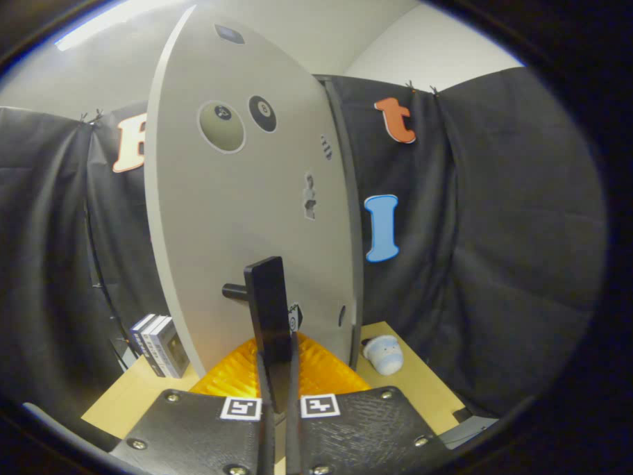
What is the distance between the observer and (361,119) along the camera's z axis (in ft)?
2.503

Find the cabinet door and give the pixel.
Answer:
(241, 218)

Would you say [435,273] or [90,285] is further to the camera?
[435,273]

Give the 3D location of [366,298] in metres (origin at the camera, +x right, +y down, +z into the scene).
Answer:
(0.214, 0.283, 0.898)

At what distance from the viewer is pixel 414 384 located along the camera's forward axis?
511mm

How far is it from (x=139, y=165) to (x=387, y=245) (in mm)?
984

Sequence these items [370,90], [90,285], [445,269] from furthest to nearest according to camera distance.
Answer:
1. [445,269]
2. [370,90]
3. [90,285]

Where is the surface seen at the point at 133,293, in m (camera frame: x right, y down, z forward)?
(-0.690, 0.242, 0.637)

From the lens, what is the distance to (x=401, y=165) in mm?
822

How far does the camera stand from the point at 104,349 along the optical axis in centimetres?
51.9

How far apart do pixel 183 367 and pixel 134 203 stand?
0.687 meters

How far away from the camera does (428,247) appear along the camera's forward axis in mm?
884

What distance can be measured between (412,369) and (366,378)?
164 millimetres

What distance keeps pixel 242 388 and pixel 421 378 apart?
732 mm

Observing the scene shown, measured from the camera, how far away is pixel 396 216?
85.4 centimetres

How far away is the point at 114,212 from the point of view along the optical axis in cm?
58.0

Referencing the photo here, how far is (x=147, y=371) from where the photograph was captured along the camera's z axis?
1.681 ft

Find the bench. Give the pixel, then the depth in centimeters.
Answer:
(422,385), 49.8 centimeters
